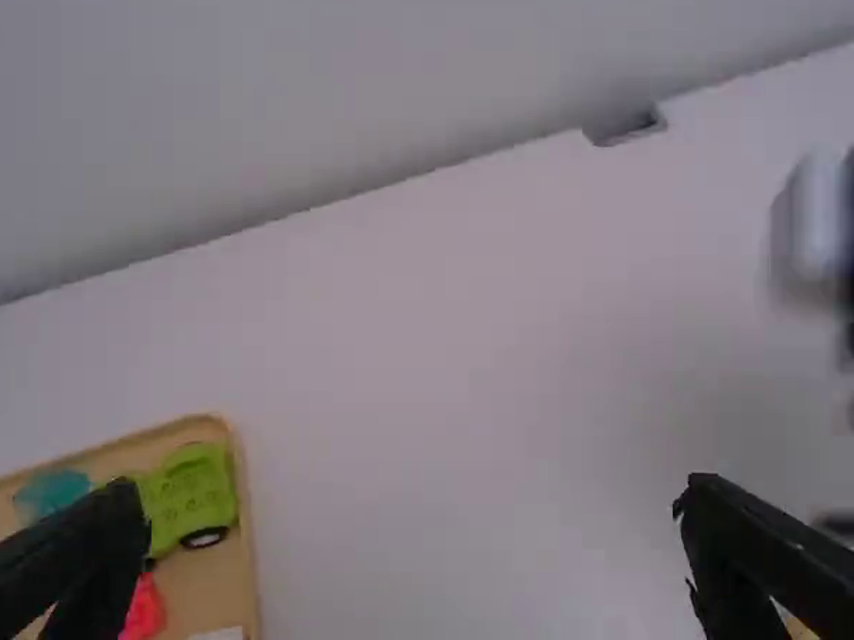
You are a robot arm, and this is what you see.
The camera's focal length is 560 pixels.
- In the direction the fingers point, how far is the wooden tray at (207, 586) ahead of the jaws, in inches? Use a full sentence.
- For the fingertips to be even with the wooden tray at (207, 586), the arm must advance 6.1 in.
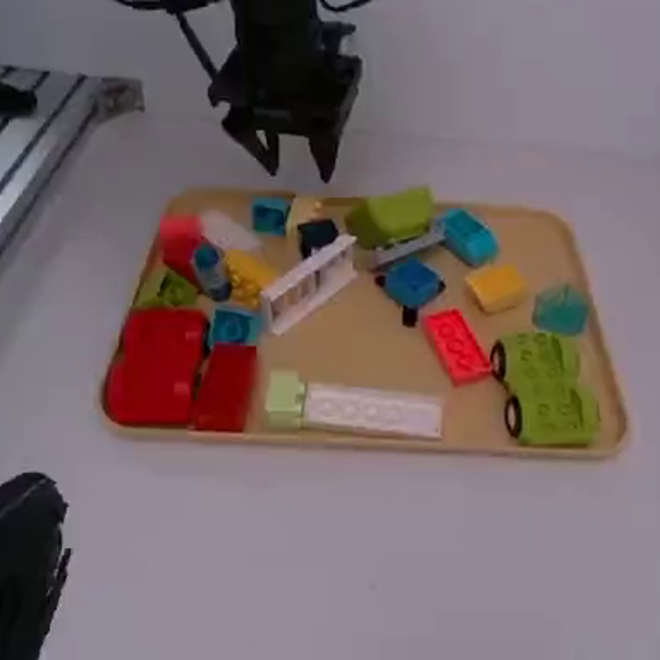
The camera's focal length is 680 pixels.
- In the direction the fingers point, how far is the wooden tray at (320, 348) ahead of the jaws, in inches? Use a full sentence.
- For the fingertips to be even with the wooden tray at (320, 348), the arm must advance 14.6 in.
